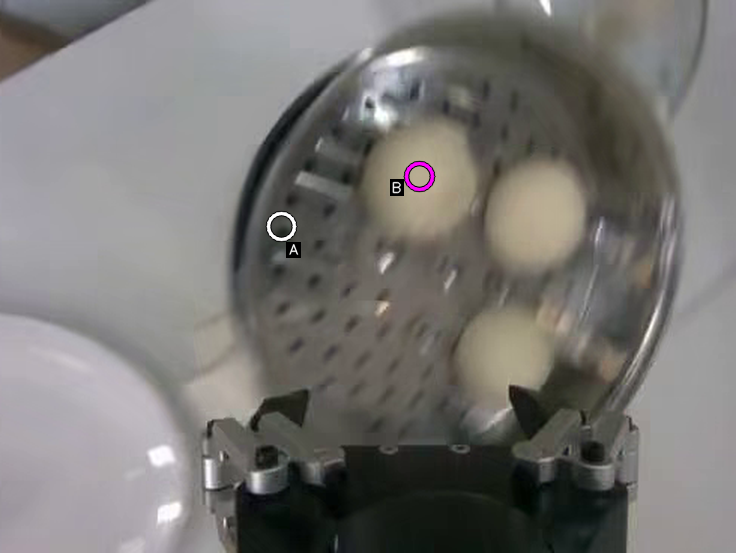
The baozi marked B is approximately 7.3 cm in width.
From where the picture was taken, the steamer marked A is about 30.9 cm away.
